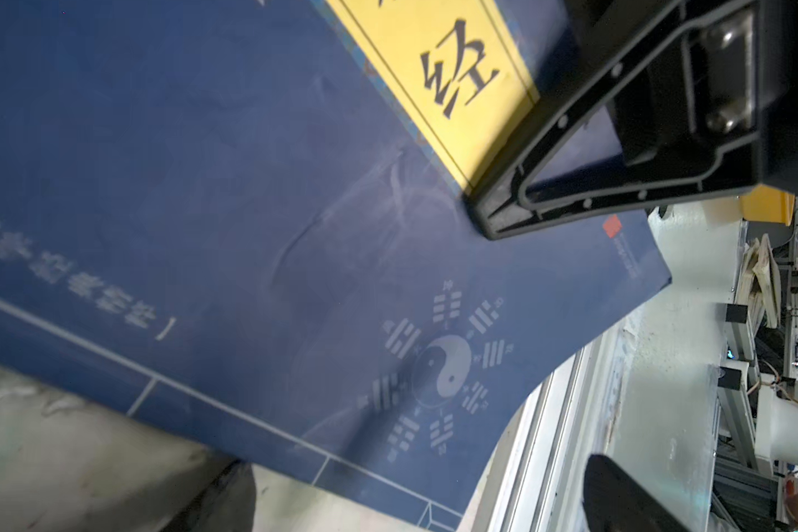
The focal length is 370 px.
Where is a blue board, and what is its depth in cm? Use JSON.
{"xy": [185, 228], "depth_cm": 7.4}
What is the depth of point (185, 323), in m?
0.078
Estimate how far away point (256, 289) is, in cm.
8.3
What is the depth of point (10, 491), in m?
0.069
